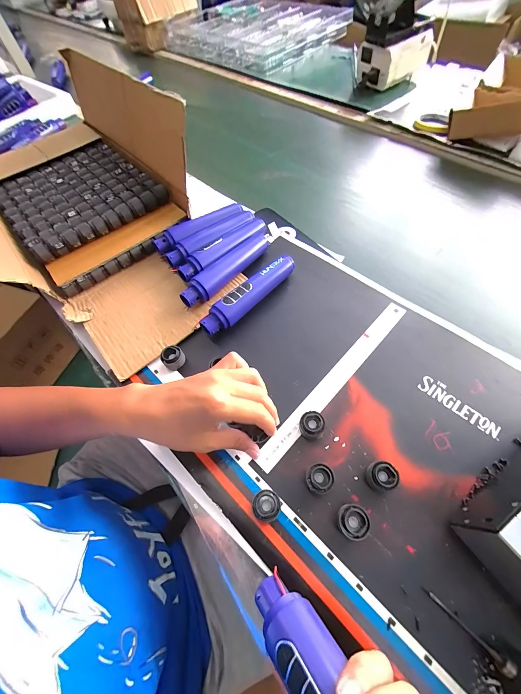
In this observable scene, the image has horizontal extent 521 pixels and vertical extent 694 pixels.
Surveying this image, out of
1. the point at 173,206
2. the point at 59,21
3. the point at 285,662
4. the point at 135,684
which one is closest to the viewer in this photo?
the point at 285,662

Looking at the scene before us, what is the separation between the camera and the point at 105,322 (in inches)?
16.64

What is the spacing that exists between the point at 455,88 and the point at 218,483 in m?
1.13

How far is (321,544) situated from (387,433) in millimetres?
139

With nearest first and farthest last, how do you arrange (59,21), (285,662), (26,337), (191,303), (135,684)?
(285,662) < (135,684) < (191,303) < (26,337) < (59,21)

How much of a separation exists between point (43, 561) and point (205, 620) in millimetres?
246

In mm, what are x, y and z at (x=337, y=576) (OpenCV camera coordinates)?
(73, 217, 261)

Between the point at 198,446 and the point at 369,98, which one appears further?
the point at 369,98

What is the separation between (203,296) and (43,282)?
0.827 feet

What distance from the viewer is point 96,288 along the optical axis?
1.524 feet

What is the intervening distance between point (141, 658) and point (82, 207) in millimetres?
620

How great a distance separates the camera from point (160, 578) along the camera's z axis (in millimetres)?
338

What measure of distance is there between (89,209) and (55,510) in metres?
0.46

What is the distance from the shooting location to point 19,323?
108.6 centimetres

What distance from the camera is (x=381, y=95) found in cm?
74.6

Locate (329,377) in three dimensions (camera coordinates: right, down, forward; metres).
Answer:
(0.090, 0.039, 0.359)

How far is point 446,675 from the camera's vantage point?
8.83 inches

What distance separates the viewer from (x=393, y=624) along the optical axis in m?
0.24

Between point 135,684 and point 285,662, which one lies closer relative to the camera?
point 285,662

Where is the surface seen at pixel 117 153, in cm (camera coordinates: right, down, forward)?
(-29.4, -39.6, 56.8)

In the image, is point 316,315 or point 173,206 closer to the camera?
point 316,315

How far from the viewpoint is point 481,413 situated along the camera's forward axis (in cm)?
32.1

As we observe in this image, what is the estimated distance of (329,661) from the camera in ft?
0.56
